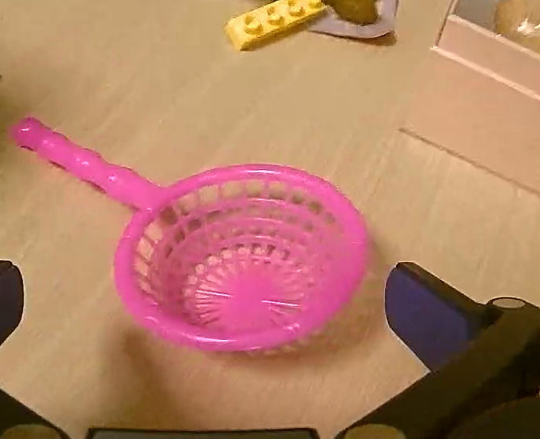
range delta the point at (489, 180) minus the point at (51, 395):
0.092 m.
depth of the point at (300, 107):
0.286 m.
camera depth of the point at (269, 108):
0.282 m.
the point at (258, 185) observed depth:
0.224 m.
the point at (372, 326) camera range:
0.219 m.
the point at (499, 252) distance from viewpoint:
0.249 m.
Euclidean distance the point at (51, 395) to the point at (489, 180):
0.214 m.
Euclidean distance the point at (499, 252) to the point at (372, 326):
0.073 m.
